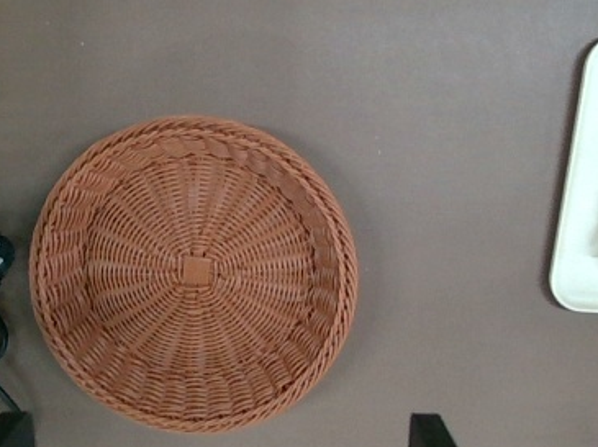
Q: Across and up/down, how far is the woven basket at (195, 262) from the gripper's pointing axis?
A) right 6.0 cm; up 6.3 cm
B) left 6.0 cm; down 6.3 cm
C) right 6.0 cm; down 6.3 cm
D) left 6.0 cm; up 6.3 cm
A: B) left 6.0 cm; down 6.3 cm
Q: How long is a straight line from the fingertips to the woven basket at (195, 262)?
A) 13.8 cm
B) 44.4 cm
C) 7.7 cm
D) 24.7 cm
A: B) 44.4 cm
